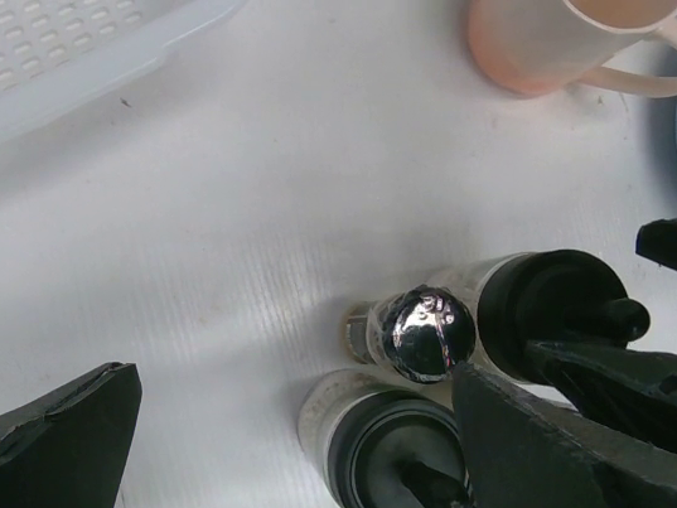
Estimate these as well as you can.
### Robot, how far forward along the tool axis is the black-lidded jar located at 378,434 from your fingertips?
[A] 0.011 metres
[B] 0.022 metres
B

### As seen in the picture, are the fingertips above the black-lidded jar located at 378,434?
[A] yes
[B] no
A

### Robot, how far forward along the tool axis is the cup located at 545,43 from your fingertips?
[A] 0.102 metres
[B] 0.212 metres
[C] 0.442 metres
B

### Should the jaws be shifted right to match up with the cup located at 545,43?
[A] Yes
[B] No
A

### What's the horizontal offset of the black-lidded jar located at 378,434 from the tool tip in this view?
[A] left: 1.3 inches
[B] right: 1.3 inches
B

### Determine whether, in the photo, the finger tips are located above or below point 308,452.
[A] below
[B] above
B

